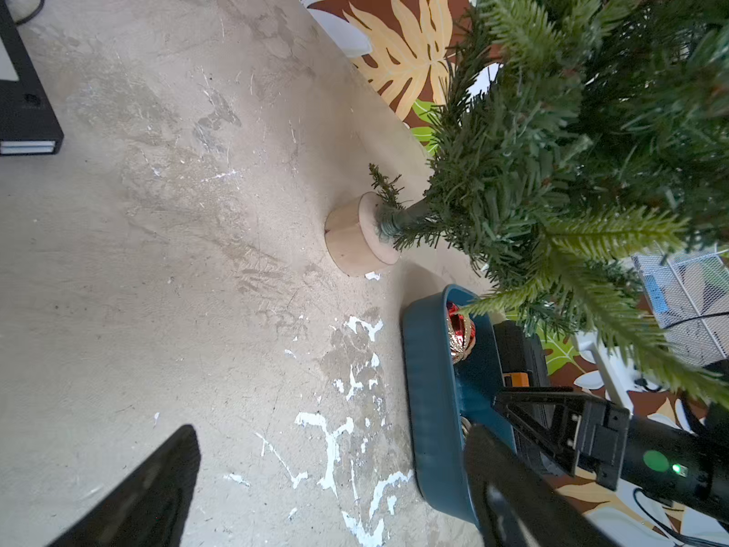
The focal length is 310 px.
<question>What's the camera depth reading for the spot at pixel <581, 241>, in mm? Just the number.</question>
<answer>170</answer>
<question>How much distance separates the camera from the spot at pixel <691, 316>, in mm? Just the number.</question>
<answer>656</answer>
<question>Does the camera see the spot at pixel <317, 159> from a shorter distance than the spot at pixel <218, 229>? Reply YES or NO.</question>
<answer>NO</answer>
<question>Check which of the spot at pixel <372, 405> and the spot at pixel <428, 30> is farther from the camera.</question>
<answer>spot at pixel <428, 30></answer>
